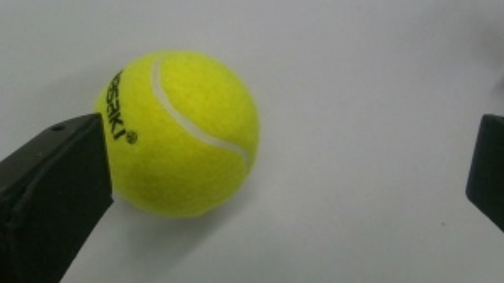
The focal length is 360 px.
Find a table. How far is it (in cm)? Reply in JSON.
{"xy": [364, 2], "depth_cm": 26.9}
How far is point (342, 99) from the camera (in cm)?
22.6
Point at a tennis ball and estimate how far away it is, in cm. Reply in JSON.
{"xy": [180, 134], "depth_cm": 11.9}
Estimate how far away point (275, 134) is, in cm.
20.2
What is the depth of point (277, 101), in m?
0.211
